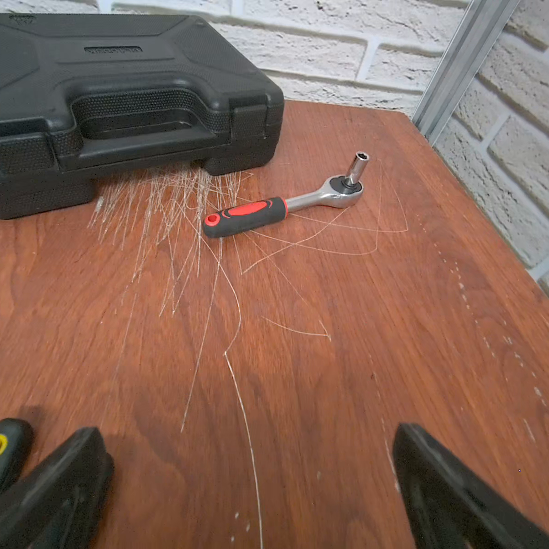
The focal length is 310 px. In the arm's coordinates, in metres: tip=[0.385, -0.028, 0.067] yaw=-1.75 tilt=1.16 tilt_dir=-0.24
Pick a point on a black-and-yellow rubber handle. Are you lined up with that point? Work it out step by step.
Black-and-yellow rubber handle: pixel (4, 450)
Going straight down, the gripper lands at: (238, 477)
Error right in the picture ≈ -0.094 m
Error up in the picture ≈ 0.004 m
Picture right, in the arm's axes = (cos(yaw), sin(yaw)) = (cos(-1.75), sin(-1.75)) = (-0.178, -0.984)
Picture up, in the arm's axes = (-sin(yaw), cos(yaw)) = (0.984, -0.178)
Move = error right × picture right + error up × picture up = -0.094 × (-0.178, -0.984) + 0.004 × (0.984, -0.178) = (0.021, 0.092) m
Target = tip + move = (0.385, -0.028) + (0.021, 0.092) = (0.406, 0.064) m
Length of the move = √(0.021² + 0.092²) = 0.094 m
Lined up (within 0.02 m)? 0.094 ≥ 0.02, so no
